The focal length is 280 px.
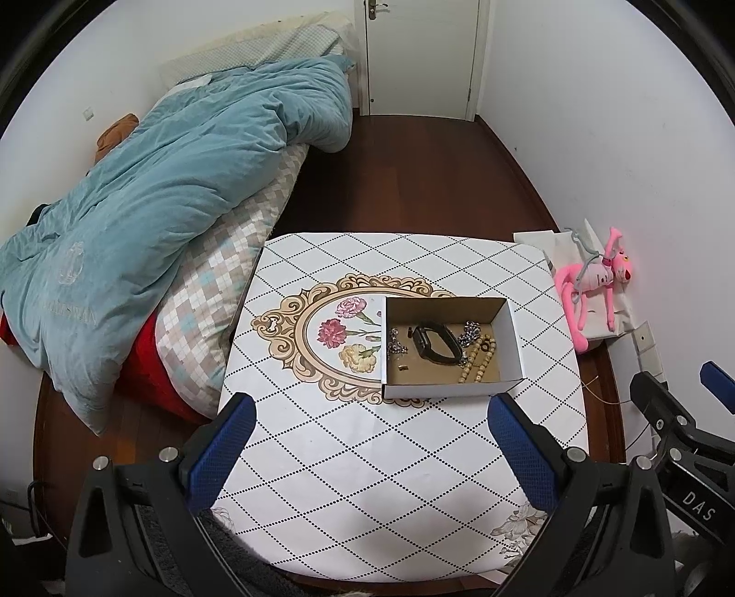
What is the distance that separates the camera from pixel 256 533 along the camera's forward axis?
0.876ft

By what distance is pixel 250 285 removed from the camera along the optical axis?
0.476m

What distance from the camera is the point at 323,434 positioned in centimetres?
34.5

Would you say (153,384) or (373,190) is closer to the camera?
(153,384)

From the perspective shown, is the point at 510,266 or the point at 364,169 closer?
the point at 510,266

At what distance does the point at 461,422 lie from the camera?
1.136ft

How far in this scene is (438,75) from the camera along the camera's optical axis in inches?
58.90

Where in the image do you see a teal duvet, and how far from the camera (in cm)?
(152, 202), 34.8 cm

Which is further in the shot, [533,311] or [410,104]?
[410,104]

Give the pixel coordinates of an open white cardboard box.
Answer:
(453, 391)

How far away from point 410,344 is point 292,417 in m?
0.197

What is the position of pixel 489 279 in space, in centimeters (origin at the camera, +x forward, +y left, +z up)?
(46.5, -21.0, 5.8)

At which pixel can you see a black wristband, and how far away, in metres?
(437, 345), 0.403 metres

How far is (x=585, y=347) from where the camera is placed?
58.5 cm

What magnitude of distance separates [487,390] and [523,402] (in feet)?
0.259

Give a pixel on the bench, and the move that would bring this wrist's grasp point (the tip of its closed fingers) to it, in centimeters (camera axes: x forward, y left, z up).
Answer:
(349, 482), offset (18.1, 2.6, -18.2)

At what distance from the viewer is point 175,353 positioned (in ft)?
1.232

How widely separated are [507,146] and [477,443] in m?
1.815

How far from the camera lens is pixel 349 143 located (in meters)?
1.586

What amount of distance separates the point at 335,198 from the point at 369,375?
1.106 meters

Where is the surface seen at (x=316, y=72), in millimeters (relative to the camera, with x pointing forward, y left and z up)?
(1000, 265, 1186)
